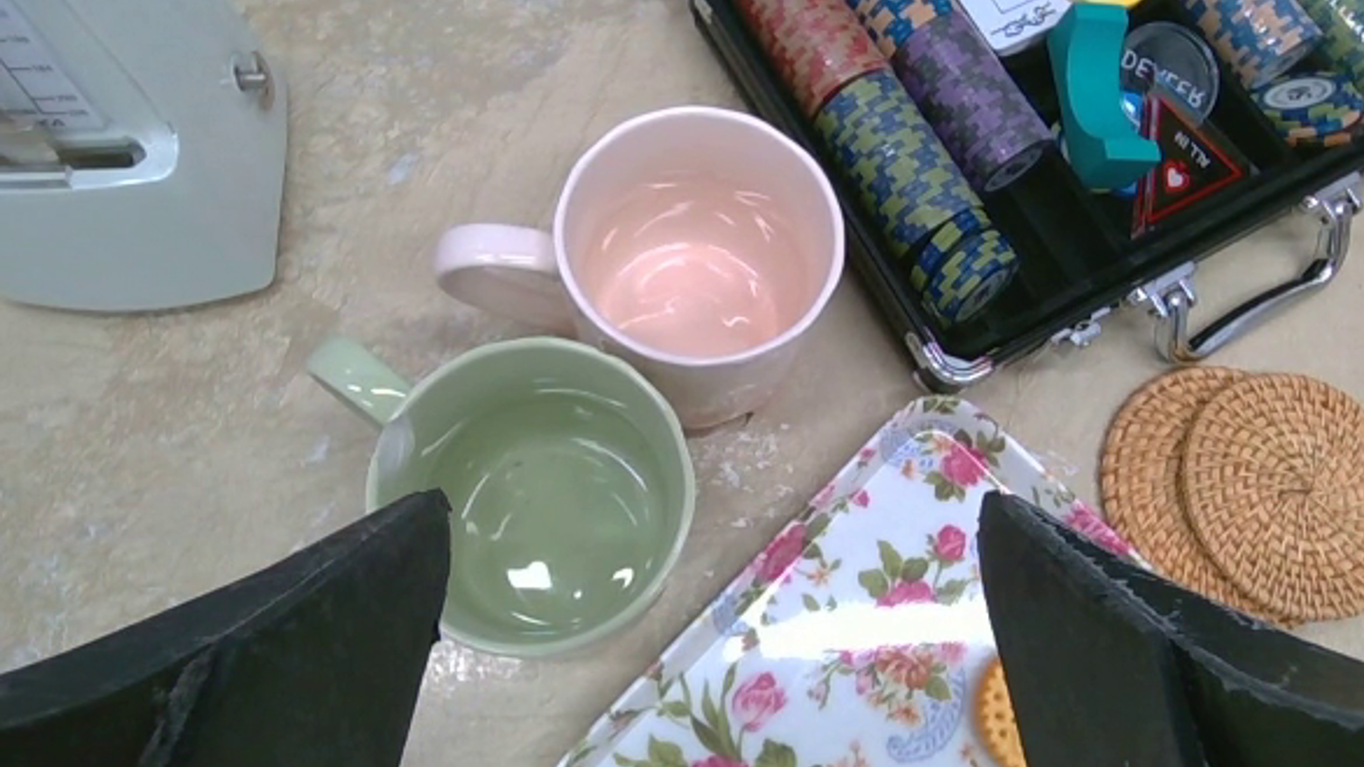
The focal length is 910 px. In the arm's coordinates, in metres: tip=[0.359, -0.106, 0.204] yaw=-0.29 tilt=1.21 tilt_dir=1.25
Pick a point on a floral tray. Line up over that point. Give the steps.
Floral tray: pixel (796, 763)
Spot straight below the gripper: (680, 618)
Error right in the picture ≈ 0.041 m
Error up in the picture ≈ -0.048 m
Picture right, in the arm's axes = (cos(yaw), sin(yaw)) = (cos(-0.29), sin(-0.29)) = (0.958, -0.286)
Picture up, in the arm's axes = (-sin(yaw), cos(yaw)) = (0.286, 0.958)
Move = error right * picture right + error up * picture up = 0.041 * (0.958, -0.286) + (-0.048) * (0.286, 0.958) = (0.026, -0.058) m
New position = tip + move = (0.359, -0.106) + (0.026, -0.058) = (0.385, -0.164) m
Length of the move = sqrt(0.026^2 + (-0.058)^2) = 0.064 m
Lined up before moving (within 0.02 m)? 0.064 >= 0.02, so no
